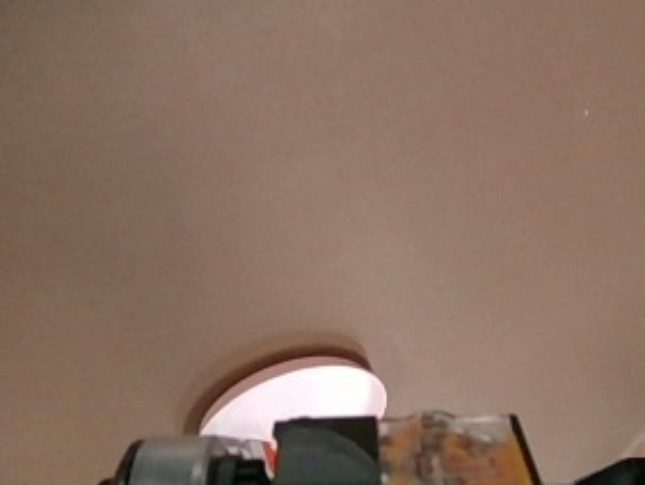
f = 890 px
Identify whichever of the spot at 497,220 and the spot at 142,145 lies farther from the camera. spot at 497,220
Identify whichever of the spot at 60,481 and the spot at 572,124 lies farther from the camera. spot at 60,481
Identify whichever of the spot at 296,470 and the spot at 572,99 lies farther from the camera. spot at 572,99
